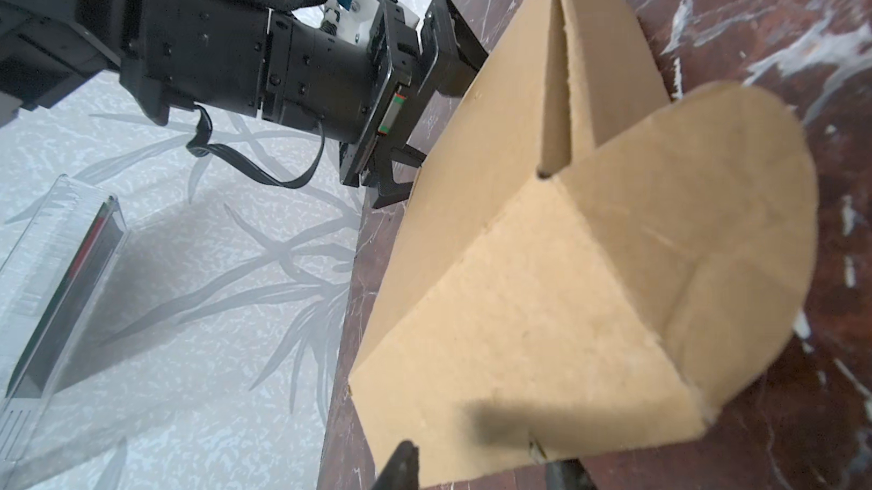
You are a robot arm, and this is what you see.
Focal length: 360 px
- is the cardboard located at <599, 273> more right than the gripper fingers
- yes
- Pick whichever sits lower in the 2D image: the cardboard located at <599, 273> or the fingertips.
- the fingertips
